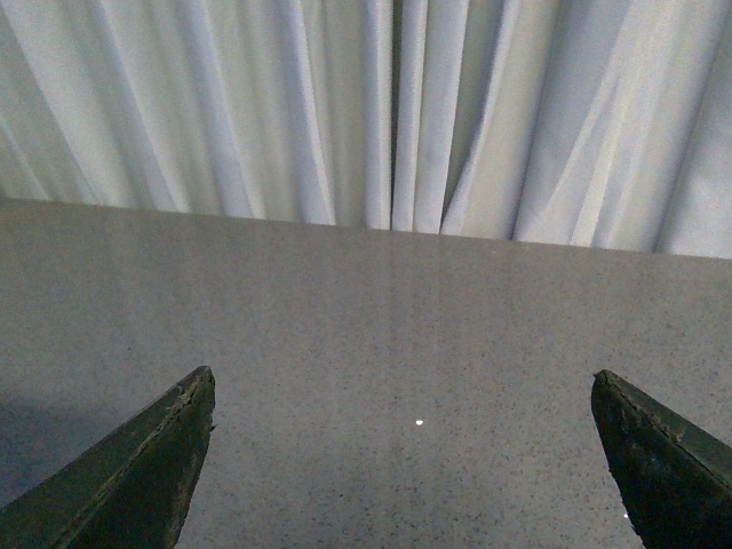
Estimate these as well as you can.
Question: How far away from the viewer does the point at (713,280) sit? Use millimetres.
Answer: 542 millimetres

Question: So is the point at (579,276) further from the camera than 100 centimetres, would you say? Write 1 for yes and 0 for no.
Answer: 0

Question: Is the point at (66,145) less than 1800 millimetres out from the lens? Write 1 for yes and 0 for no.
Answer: 1

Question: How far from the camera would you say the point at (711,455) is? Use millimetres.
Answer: 71 millimetres

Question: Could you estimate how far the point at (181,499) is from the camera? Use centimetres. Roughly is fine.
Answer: 8 centimetres

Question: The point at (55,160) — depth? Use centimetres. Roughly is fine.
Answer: 78 centimetres

